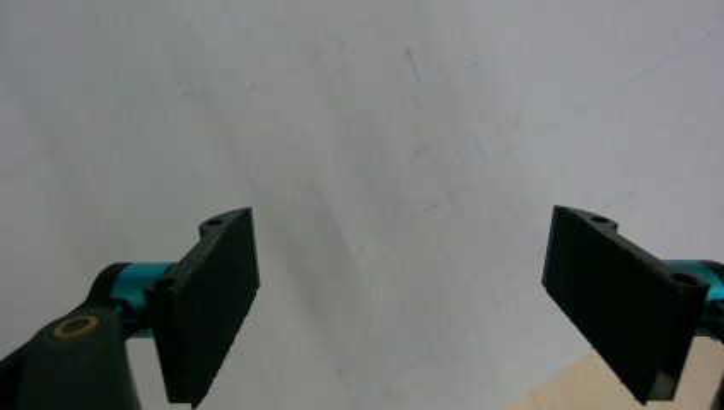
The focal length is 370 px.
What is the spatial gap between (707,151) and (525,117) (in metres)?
0.118

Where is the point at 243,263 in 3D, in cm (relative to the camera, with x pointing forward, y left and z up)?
(9.4, 3.0, -1.5)

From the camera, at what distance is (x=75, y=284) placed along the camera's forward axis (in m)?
0.152

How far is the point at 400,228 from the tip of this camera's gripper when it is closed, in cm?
6.7

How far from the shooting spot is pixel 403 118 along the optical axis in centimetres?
17.4

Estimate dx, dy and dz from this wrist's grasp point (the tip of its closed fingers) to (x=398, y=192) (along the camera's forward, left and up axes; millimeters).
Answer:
(64, -9, 15)

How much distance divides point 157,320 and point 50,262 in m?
0.129

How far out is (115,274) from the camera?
0.243ft

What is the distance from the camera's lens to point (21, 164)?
145 millimetres

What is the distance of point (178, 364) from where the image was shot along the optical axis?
63 mm

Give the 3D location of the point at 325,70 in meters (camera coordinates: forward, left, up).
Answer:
(0.165, 0.016, 0.060)

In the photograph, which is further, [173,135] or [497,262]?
[497,262]

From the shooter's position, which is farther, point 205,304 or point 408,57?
point 408,57

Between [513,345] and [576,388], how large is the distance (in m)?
0.068

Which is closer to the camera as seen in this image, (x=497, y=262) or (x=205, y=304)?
(x=205, y=304)

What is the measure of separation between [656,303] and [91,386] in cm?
9.0

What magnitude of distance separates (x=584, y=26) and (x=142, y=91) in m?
0.213

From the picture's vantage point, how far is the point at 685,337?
64 mm

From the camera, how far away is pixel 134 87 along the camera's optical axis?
15.1 cm

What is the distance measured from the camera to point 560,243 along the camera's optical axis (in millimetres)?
98

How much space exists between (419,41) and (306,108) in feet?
0.202

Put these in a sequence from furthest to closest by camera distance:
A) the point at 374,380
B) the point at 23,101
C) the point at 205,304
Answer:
1. the point at 374,380
2. the point at 23,101
3. the point at 205,304

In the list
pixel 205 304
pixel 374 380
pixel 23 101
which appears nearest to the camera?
pixel 205 304

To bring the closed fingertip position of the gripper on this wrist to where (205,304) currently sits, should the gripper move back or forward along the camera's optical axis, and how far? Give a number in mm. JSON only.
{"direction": "back", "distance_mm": 42}

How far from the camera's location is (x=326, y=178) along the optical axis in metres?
0.169

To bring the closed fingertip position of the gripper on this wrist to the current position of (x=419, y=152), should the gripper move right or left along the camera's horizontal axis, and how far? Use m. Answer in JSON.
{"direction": "right", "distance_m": 0.019}

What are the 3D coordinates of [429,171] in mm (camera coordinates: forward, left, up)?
(179, -33, 16)
